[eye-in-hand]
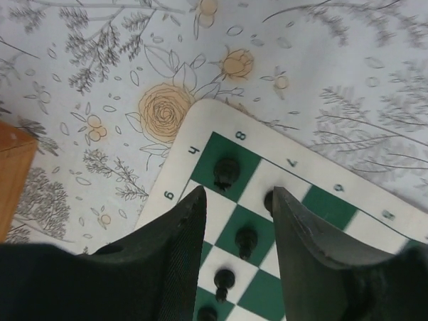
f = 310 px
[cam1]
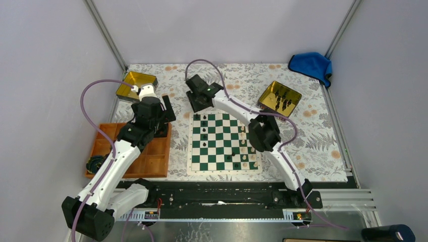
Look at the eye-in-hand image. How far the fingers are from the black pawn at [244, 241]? 74 millimetres
